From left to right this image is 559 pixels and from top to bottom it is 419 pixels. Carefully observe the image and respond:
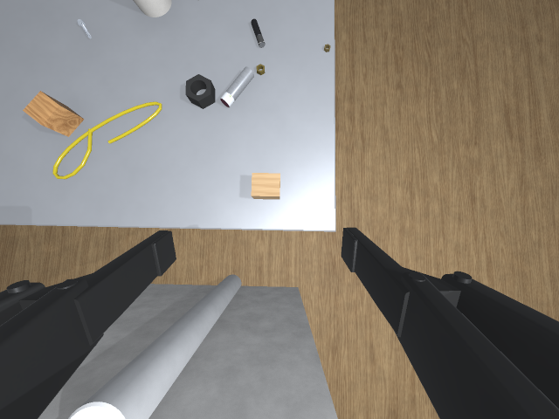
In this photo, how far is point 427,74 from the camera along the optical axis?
1131 mm

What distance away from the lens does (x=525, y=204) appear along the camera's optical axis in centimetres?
105.8

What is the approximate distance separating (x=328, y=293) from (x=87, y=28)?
3.758 feet

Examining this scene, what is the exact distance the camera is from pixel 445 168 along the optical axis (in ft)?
3.541

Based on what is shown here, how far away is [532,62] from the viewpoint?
1.135 meters

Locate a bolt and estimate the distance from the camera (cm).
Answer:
[83,26], 33.5 cm

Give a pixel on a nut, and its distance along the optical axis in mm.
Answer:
(197, 86), 323 mm

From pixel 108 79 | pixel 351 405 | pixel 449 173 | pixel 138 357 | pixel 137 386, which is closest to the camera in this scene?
pixel 137 386

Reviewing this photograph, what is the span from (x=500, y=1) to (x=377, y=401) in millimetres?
2270

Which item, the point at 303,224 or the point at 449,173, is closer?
the point at 303,224

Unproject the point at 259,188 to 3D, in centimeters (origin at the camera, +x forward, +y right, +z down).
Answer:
(28.5, -2.8, -2.9)

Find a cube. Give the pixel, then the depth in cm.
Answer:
(53, 114), 29.1 cm

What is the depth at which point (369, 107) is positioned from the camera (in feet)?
3.655

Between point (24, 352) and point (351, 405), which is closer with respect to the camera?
point (24, 352)

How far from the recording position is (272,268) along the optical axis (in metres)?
1.033

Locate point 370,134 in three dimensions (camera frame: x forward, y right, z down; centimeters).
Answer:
(109.9, 49.2, -40.3)

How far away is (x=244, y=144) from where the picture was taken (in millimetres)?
322

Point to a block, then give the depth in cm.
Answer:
(265, 186), 28.6 cm

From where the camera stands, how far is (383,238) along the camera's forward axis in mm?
1045

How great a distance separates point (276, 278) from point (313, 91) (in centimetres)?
88.5

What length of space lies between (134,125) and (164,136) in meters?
0.054

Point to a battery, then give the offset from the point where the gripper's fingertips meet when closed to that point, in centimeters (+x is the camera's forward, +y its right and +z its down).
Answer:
(237, 86), offset (19.4, -5.3, -20.8)
